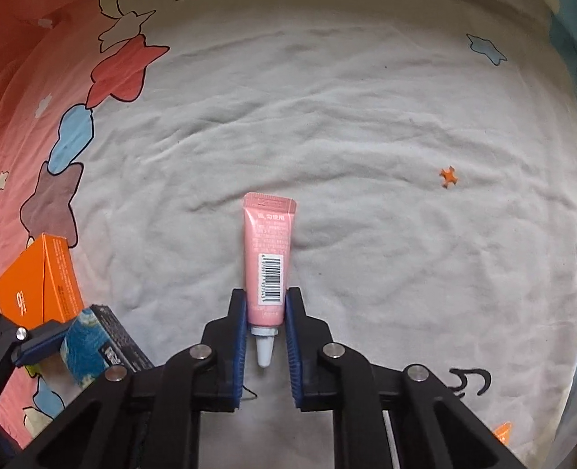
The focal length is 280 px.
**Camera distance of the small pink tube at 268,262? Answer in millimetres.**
around 119 millimetres

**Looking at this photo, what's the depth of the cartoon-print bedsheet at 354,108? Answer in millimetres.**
around 136 millimetres

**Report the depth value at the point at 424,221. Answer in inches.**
around 5.0 inches

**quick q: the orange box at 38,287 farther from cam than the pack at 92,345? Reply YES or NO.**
YES

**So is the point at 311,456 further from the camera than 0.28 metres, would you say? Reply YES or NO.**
NO

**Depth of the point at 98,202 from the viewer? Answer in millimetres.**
around 150 millimetres

